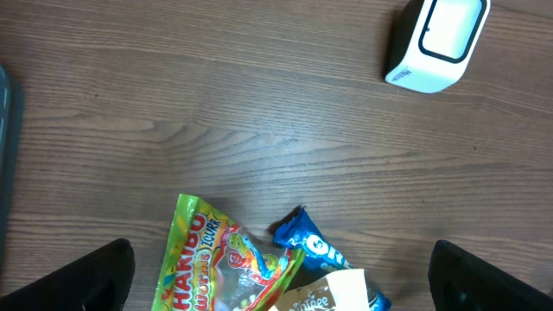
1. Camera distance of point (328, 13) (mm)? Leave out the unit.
399
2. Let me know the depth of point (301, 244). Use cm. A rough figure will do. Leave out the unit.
35
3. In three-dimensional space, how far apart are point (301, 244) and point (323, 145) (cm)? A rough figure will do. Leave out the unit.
14
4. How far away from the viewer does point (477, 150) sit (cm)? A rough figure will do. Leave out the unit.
44
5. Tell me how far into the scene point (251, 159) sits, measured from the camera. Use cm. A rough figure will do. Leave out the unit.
37
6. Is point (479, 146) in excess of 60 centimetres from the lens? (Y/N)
N.
